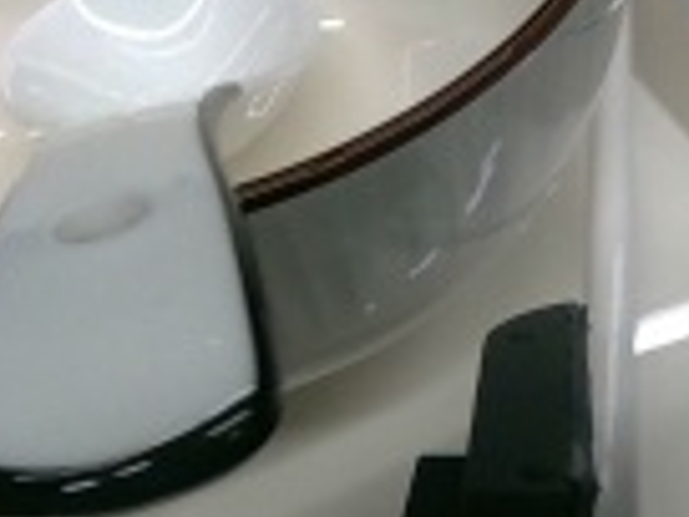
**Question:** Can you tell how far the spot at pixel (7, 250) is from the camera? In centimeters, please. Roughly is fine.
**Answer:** 7

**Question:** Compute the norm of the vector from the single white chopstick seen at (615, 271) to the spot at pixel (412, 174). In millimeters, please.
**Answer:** 71

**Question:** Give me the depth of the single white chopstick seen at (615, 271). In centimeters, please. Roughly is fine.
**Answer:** 16

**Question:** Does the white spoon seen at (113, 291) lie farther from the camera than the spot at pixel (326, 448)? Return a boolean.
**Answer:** False

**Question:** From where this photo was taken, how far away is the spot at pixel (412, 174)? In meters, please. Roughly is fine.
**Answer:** 0.09

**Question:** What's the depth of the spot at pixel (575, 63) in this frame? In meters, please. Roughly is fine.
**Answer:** 0.11

